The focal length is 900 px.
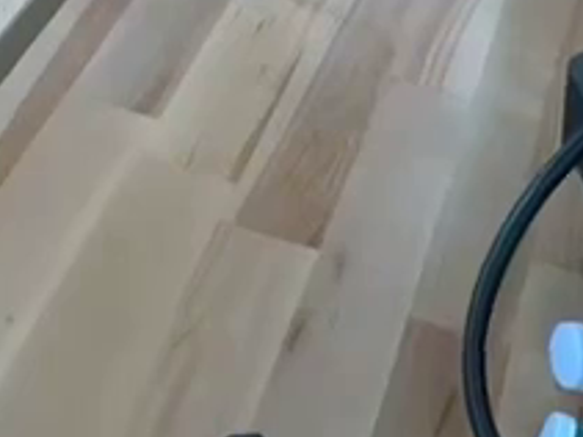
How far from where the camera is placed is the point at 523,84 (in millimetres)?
457

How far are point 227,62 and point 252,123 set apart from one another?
0.041m

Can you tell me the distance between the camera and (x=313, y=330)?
1.153ft

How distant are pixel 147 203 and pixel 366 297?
0.329ft

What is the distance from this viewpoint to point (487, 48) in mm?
472

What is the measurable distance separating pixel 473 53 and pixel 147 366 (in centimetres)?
24.2

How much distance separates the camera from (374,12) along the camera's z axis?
481mm

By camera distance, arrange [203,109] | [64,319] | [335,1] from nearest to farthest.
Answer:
1. [64,319]
2. [203,109]
3. [335,1]

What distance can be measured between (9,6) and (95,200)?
0.514 ft

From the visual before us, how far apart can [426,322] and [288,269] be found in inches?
2.38

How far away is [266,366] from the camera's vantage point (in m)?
0.340

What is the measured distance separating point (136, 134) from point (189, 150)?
25mm

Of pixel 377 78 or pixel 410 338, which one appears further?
pixel 377 78

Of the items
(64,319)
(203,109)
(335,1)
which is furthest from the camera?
(335,1)

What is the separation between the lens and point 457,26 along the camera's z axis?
481 millimetres

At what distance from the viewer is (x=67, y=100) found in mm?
420

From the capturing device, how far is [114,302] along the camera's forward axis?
35.3 centimetres

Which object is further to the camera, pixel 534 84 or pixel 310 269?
pixel 534 84

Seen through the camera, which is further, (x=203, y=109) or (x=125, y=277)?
(x=203, y=109)

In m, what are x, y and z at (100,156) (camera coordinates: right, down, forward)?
(-0.081, -0.026, 0.400)

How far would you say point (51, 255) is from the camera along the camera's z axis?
0.364 meters

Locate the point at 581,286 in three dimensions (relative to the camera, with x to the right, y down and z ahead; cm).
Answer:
(12.5, 2.9, 37.7)

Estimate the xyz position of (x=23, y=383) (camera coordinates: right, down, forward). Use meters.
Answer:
(-0.096, 0.060, 0.328)
